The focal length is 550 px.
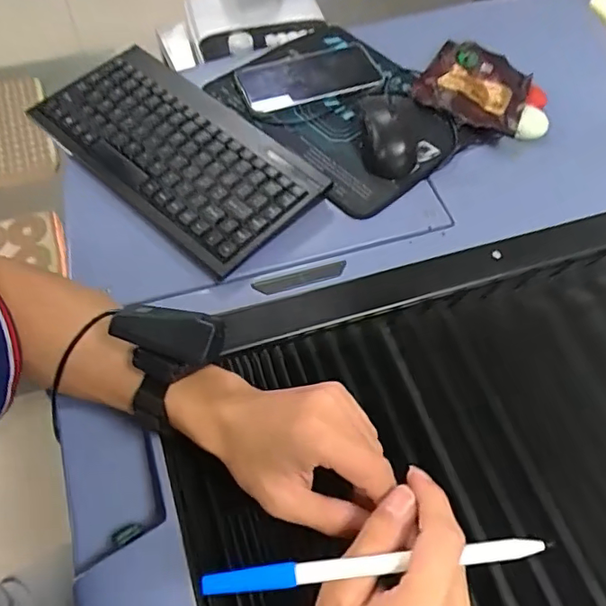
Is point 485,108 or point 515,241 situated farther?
point 485,108

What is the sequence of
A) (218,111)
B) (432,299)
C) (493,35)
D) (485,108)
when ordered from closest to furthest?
(432,299)
(218,111)
(485,108)
(493,35)

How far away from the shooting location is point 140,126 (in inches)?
21.35

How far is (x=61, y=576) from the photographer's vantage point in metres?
0.614

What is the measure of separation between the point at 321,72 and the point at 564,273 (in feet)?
1.117

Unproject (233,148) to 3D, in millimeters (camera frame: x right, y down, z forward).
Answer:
(-67, -148, 533)

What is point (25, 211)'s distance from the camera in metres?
0.853

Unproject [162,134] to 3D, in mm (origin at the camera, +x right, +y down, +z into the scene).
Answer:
(-137, -164, 540)

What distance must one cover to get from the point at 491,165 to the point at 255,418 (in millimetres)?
401

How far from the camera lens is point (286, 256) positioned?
499mm

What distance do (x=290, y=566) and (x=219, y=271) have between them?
0.263m

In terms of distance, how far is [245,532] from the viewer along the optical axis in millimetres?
384

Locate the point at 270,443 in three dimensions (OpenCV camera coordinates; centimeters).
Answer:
(-1.9, 8.2, 32.4)

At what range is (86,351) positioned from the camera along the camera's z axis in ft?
1.270

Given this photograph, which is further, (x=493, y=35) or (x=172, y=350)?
(x=493, y=35)

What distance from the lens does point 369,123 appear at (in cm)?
57.3

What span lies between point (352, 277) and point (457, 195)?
151 millimetres

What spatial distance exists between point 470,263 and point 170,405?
0.301 metres

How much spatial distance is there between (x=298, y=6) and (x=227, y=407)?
926mm

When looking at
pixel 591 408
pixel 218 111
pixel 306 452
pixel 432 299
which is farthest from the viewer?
pixel 218 111

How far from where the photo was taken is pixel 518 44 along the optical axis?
79.2 cm

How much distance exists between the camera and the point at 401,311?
48.5cm

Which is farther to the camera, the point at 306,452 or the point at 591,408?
the point at 591,408
